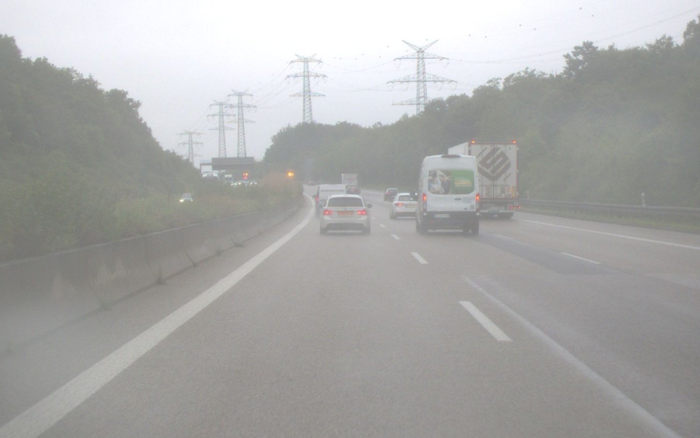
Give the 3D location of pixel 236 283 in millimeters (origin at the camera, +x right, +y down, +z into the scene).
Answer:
(-1861, 1053, 27015)

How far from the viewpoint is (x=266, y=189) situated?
62.6 metres

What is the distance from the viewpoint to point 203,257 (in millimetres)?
32458

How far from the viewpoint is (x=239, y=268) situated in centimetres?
3178

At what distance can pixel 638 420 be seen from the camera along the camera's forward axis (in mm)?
10928

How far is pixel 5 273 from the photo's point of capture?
15.3 metres

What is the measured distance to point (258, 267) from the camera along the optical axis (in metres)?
32.6

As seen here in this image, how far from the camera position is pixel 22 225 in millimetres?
17480

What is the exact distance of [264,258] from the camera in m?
36.7

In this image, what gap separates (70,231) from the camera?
18408 mm
